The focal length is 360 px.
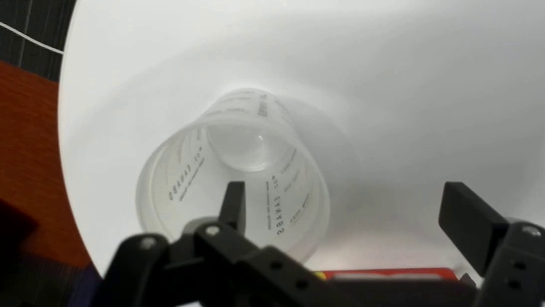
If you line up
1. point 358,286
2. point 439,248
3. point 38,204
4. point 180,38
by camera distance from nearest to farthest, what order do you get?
point 358,286 < point 180,38 < point 439,248 < point 38,204

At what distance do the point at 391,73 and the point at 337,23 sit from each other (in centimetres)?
5.4

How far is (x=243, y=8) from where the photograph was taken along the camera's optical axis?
250mm

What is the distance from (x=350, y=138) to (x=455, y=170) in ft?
0.297

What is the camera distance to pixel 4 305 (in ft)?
4.242

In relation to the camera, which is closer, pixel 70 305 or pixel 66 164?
pixel 66 164

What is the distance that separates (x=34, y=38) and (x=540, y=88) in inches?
41.14

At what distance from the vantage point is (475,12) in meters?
0.248

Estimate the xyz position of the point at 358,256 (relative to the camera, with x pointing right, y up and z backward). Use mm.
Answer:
(78, -93, -329)

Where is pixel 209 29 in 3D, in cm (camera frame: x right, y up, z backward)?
(-4.4, 8.7, -25.5)

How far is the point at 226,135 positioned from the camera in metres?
0.285

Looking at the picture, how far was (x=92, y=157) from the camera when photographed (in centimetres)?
29.1

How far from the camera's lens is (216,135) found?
285 millimetres

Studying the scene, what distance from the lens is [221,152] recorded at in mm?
291

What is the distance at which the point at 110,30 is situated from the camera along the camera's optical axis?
0.255 metres

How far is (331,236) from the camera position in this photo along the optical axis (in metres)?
0.321

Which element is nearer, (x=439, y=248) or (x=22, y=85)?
(x=439, y=248)

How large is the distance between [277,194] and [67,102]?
6.75 inches

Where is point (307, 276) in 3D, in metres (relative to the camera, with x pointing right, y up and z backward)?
(0.008, -0.030, -0.088)

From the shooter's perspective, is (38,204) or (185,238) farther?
(38,204)

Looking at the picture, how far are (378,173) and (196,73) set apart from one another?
0.164 meters

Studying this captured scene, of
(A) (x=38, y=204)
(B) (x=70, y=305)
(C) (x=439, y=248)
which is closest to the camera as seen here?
(C) (x=439, y=248)

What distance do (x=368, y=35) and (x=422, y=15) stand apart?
0.124 feet
